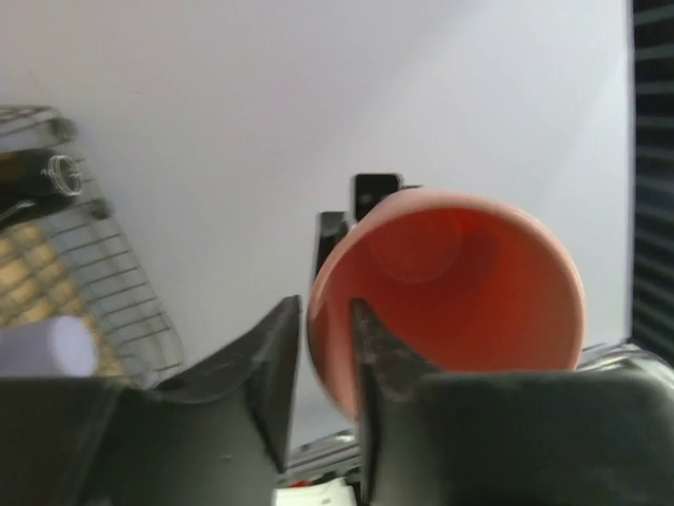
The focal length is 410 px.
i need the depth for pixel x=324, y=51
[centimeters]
Around 59.0 centimeters.
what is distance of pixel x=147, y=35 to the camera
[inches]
Its depth is about 22.0 inches.
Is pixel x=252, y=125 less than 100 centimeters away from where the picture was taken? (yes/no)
yes
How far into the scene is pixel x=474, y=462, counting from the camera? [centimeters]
3.0 centimeters, roughly.
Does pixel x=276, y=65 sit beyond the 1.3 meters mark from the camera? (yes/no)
no
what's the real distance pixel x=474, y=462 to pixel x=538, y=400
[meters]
About 0.008 meters apart.
